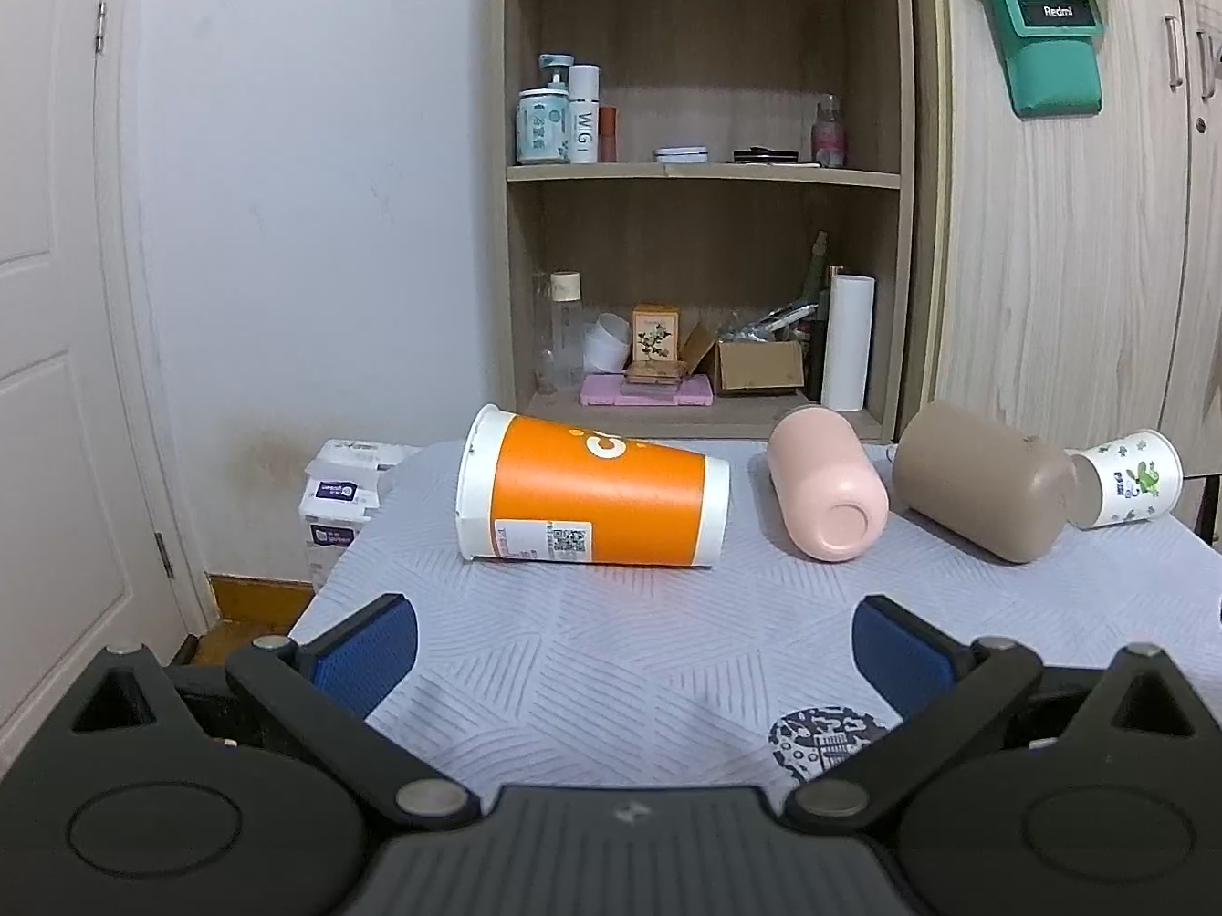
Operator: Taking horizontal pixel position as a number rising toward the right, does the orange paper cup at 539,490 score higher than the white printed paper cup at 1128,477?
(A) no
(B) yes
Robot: (A) no
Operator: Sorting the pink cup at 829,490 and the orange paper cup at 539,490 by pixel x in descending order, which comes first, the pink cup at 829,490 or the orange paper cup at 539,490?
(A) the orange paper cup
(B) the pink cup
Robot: (B) the pink cup
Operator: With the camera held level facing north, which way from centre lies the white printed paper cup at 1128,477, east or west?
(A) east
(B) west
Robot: (A) east
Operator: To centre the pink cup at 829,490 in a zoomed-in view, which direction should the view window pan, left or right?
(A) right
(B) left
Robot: (A) right
